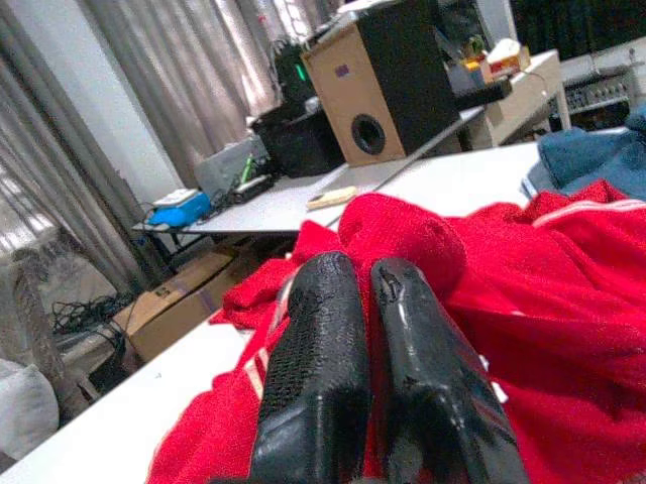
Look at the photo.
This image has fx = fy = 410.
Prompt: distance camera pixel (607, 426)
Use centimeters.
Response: ~16.7 centimeters

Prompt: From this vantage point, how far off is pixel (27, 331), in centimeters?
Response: ~105.2 centimeters

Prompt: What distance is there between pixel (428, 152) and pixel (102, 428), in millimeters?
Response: ~833 millimeters

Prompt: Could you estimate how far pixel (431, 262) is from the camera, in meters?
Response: ~0.114 meters

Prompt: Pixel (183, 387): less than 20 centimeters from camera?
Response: No

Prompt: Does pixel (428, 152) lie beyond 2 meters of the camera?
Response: No

